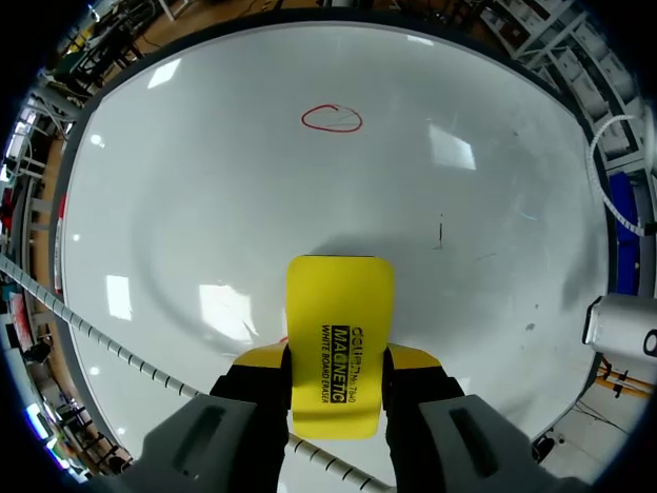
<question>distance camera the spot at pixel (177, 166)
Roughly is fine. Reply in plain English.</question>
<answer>From the look of it, the spot at pixel (177, 166) is 0.14 m from the camera.</answer>
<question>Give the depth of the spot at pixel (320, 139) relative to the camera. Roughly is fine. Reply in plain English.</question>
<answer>Along the camera's viewing axis, the spot at pixel (320, 139) is 0.14 m out.</answer>
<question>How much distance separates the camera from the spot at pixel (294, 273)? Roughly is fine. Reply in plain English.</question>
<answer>The camera is separated from the spot at pixel (294, 273) by 0.10 m.</answer>
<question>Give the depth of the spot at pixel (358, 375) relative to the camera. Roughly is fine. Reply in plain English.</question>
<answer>Along the camera's viewing axis, the spot at pixel (358, 375) is 0.09 m out.</answer>
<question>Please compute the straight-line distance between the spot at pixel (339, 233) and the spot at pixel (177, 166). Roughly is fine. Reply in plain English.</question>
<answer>The spot at pixel (339, 233) and the spot at pixel (177, 166) sit about 0.14 m from each other.</answer>
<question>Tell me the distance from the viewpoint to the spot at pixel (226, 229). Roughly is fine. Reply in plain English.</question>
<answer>The camera sees the spot at pixel (226, 229) at a depth of 0.14 m.</answer>
